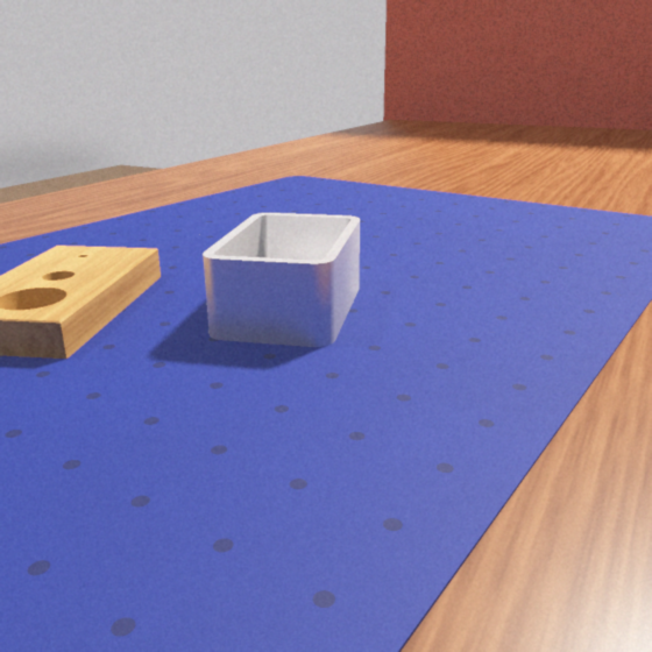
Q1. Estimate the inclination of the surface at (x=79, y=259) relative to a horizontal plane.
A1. 1°

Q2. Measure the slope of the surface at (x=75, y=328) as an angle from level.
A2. 90°

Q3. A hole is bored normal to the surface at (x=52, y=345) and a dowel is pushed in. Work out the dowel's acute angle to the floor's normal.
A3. 90°

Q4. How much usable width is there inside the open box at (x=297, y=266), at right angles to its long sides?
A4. 41 mm

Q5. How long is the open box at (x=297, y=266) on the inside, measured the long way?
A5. 66 mm

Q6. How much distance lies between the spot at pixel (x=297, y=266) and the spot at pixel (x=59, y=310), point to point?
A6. 87 mm

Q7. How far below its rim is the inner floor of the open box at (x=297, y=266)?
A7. 28 mm

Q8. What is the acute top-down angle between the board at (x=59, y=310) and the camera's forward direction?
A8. 7°

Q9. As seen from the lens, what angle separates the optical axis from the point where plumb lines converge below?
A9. 68°

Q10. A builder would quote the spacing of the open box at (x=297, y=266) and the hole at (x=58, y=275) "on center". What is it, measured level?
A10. 97 mm

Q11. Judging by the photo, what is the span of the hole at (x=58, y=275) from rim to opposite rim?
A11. 13 mm

